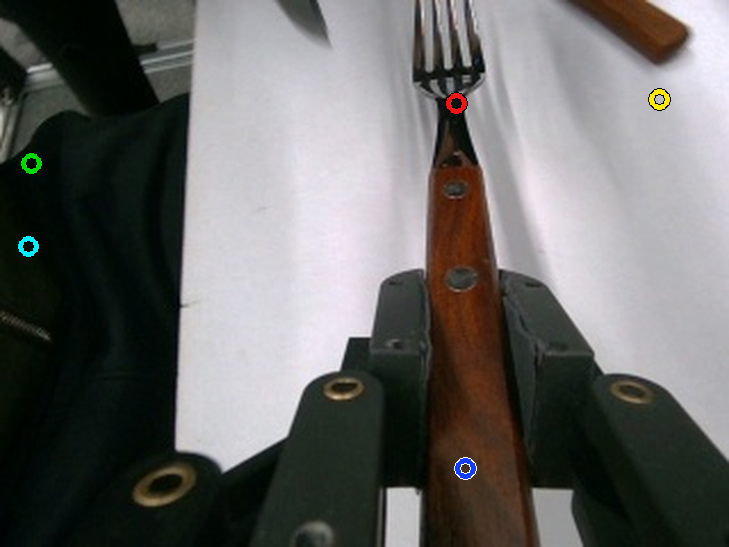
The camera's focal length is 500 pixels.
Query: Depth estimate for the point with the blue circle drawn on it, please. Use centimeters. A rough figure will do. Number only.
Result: 7
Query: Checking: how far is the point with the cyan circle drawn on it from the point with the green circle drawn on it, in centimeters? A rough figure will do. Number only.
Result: 6
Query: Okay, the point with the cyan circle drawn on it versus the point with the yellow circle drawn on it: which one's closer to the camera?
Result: point with the yellow circle drawn on it
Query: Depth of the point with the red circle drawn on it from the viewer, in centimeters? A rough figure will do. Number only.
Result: 15
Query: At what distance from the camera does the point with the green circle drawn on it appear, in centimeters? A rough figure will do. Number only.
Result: 30
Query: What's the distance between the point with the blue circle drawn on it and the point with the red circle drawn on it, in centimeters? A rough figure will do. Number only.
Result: 12
